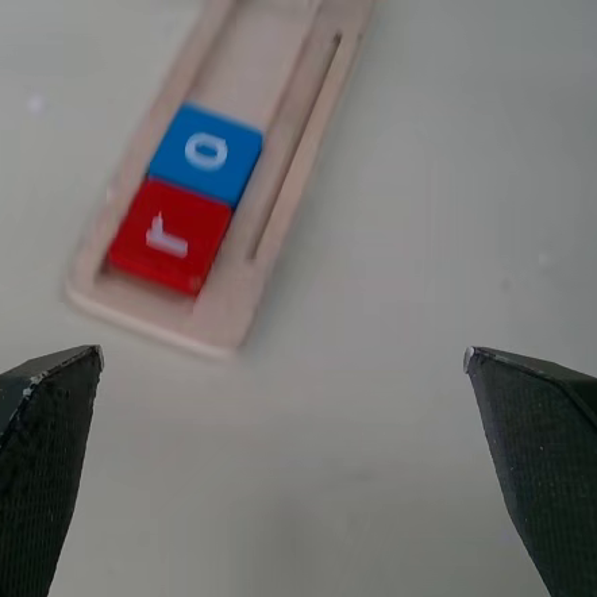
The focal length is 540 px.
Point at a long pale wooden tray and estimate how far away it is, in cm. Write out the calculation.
Position in the image: (268, 64)
Edge pixels: (144, 121), (304, 186)
Apparent span = sqrt((304 - 144)**2 + (186 - 121)**2) = 173 px
Real span ~ 6.1 cm
Distance from the camera = focal length * real span / apparent span = 540 * 6.1 / 173 = 19.0 cm
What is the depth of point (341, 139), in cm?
18.9
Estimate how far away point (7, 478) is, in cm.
6.4
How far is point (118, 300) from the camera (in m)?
0.164
